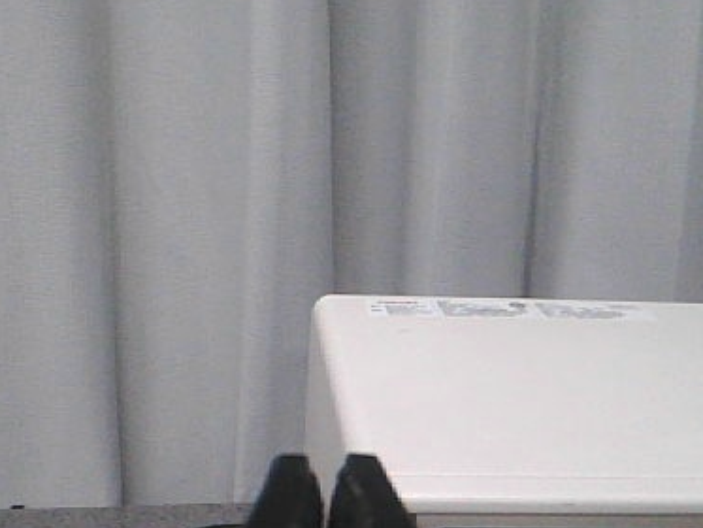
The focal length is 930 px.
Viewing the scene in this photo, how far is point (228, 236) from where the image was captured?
0.621 meters

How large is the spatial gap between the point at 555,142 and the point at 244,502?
33.8 cm

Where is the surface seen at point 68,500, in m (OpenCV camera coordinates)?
(-0.198, 0.166, 0.650)

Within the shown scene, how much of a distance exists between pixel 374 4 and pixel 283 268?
0.183 meters

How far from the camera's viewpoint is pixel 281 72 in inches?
22.59

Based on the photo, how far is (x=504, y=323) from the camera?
45.7cm

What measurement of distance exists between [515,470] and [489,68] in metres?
0.364

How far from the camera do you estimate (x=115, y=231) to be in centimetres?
61.7

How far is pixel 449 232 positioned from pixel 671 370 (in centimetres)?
24.5

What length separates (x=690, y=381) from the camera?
1.313 ft

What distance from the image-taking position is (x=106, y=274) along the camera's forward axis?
0.615 meters

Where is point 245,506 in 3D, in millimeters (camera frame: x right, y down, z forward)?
(-76, 173, 666)

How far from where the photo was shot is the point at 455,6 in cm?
59.0

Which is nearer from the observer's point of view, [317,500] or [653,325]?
[317,500]

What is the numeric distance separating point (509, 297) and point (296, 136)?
20.9cm

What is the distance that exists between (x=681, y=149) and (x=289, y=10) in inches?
10.98

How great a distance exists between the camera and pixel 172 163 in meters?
0.605

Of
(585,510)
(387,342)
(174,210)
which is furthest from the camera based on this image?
(174,210)

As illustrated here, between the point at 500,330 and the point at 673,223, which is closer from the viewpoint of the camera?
the point at 500,330

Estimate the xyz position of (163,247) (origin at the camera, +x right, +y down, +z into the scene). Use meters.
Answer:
(-0.127, -0.011, 0.620)

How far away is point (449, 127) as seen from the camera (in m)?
0.612

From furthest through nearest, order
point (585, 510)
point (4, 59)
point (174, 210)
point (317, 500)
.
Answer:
point (174, 210)
point (4, 59)
point (585, 510)
point (317, 500)

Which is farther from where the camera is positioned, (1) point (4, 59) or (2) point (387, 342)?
(1) point (4, 59)
